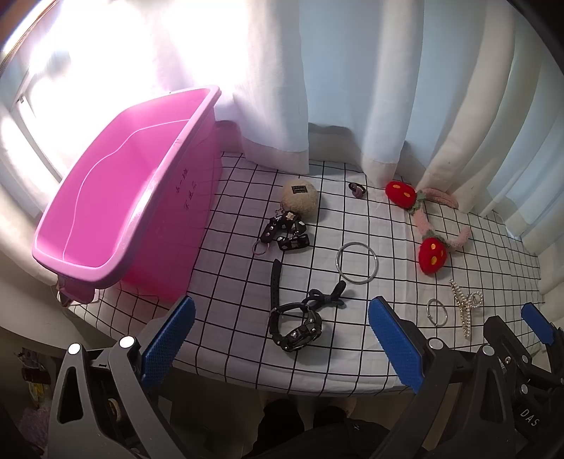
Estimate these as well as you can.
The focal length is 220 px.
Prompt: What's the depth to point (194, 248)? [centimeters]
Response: 33.1 cm

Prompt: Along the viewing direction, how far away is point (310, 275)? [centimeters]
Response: 33.1 cm

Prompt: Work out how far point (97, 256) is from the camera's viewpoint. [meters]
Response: 0.299 m

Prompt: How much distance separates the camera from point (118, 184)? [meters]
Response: 0.348 m

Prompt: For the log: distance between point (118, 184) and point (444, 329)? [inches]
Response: 26.9 in

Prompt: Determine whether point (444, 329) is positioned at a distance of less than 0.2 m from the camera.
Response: no

